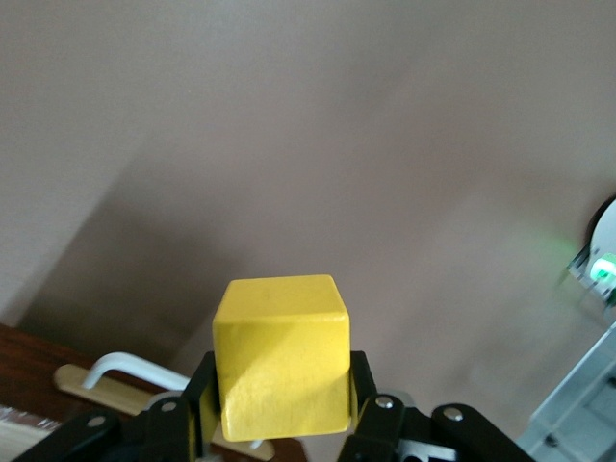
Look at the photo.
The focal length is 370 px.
(1) Is the camera more than 0.2 metres away from pixel (x=282, y=309)? Reply YES or NO.
Solution: NO
(2) Determine the distance from pixel (x=171, y=349) to pixel (x=397, y=79). Use m.
Solution: 0.418 metres
(3) What's the range from the camera to pixel (x=216, y=286) in m?
Solution: 0.444 metres
(4) Can you tell how far pixel (x=553, y=158) is from the camera in m?
Solution: 0.523 metres
